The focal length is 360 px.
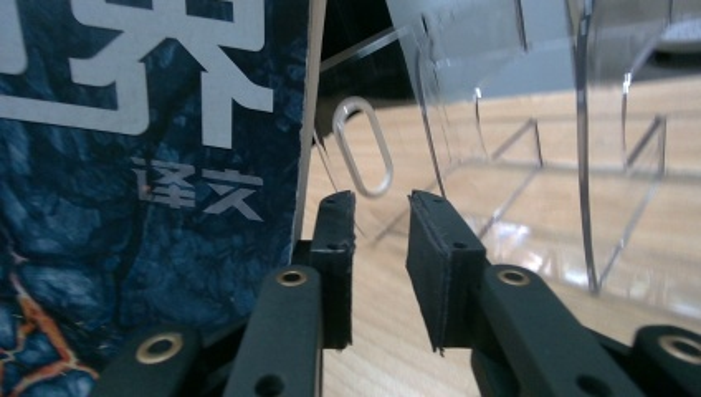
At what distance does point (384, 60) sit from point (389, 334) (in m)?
0.20

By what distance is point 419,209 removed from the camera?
0.10m

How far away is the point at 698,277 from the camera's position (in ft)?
0.57

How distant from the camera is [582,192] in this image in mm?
157

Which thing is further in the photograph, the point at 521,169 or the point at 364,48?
the point at 521,169

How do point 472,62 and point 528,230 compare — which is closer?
point 528,230

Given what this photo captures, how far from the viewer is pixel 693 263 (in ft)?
0.60

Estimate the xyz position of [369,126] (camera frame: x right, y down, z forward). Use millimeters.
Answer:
(15, -56, 281)

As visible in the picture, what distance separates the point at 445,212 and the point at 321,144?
0.18m

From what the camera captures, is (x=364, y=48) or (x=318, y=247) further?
(x=364, y=48)

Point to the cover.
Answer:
[147,166]

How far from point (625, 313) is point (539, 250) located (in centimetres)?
6.0

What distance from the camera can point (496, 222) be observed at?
0.26m

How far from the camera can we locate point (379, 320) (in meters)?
0.23

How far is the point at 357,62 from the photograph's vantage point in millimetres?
263

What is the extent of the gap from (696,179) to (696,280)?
0.283 feet

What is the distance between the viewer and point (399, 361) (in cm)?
20.2

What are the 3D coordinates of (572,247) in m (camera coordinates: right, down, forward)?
(0.137, 0.030, 0.219)
